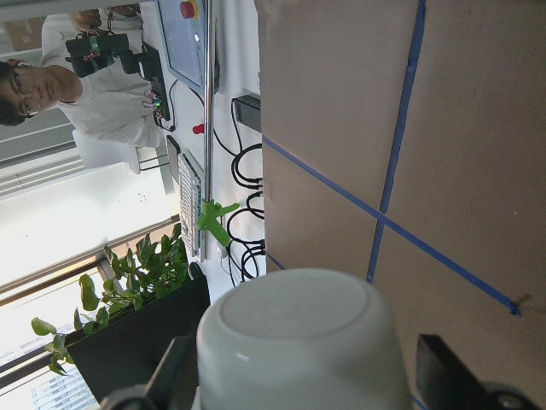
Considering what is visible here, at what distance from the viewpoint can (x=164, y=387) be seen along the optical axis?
0.11 meters

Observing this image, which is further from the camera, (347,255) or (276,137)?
(276,137)

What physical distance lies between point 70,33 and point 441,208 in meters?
1.34

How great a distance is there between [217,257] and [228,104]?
57.9 centimetres

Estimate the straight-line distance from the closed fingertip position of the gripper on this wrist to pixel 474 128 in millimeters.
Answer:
248

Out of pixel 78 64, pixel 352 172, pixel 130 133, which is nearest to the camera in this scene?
pixel 352 172

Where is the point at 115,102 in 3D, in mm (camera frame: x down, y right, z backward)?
(-355, -554, -1381)

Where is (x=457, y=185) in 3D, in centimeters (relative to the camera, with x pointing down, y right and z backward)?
(-1.7, 16.2, -35.2)

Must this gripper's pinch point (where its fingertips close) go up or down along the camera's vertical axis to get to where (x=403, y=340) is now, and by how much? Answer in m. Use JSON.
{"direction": "down", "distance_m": 0.112}

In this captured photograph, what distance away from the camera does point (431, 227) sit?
1.294 feet

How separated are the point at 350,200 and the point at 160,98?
801 mm

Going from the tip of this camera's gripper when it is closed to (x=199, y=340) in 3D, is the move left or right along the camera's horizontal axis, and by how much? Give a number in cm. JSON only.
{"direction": "left", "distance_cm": 3.6}

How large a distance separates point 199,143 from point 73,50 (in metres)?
0.38

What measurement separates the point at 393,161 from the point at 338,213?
0.13 meters

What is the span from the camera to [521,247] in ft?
1.06

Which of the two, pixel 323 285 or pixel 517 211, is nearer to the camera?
pixel 323 285

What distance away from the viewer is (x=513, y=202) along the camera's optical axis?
0.32 metres

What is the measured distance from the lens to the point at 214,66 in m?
0.75

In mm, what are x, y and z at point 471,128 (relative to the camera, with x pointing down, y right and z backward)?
(-62, 160, -322)

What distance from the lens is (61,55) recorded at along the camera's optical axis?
1290 millimetres

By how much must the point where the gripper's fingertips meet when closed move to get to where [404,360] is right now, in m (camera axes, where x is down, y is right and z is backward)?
(0.143, 0.156, -0.351)

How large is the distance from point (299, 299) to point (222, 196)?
907 mm

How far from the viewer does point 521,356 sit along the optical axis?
36.2cm

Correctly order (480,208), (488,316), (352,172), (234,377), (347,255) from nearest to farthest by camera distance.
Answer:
(234,377) < (480,208) < (488,316) < (352,172) < (347,255)

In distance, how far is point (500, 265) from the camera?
1.135 ft

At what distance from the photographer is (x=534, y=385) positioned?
361 millimetres

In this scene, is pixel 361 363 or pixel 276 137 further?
pixel 276 137
